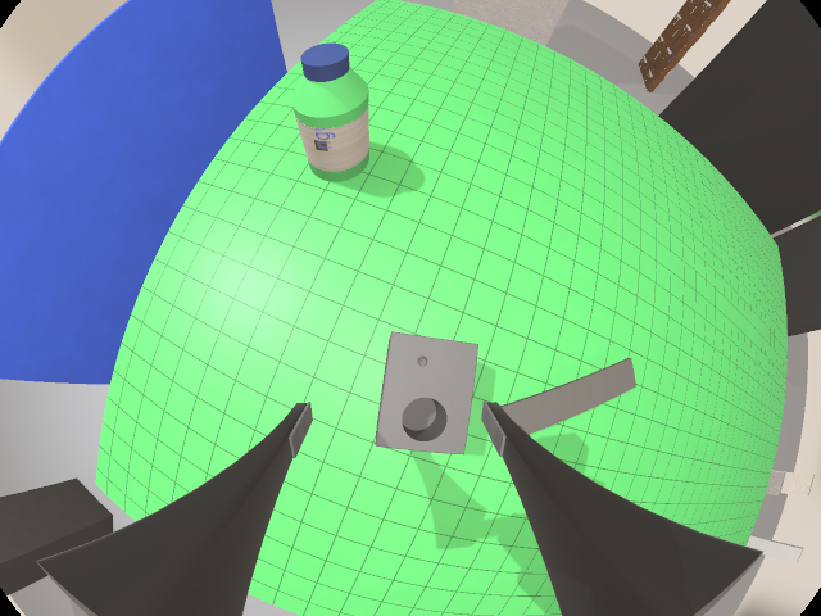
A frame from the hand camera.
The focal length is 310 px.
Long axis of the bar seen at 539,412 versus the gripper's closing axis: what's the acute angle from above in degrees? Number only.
12
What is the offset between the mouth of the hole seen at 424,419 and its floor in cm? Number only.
3
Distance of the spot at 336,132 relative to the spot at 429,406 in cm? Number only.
19
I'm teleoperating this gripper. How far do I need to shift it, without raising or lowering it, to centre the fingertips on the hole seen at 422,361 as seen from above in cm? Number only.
3
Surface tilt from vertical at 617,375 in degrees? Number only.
90
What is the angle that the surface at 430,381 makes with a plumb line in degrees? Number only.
90
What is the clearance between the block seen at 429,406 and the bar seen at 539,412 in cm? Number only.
4
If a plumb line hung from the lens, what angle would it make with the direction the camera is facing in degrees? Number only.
13
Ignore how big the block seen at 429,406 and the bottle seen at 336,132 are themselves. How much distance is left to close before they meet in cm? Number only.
14
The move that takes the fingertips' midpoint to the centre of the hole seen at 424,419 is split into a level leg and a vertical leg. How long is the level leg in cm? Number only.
2
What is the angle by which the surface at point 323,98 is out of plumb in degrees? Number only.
33
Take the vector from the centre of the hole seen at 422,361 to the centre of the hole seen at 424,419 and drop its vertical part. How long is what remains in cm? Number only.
3
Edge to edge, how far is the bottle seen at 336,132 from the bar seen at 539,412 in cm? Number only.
22
